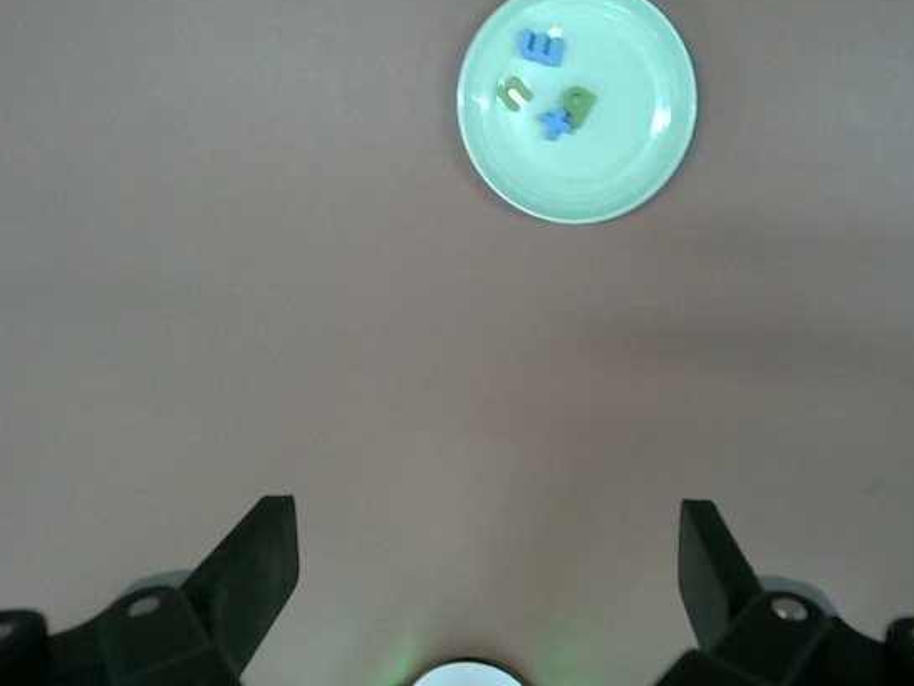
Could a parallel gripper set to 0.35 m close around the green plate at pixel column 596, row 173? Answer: Yes
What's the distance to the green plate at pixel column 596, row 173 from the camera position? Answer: 22.8 in
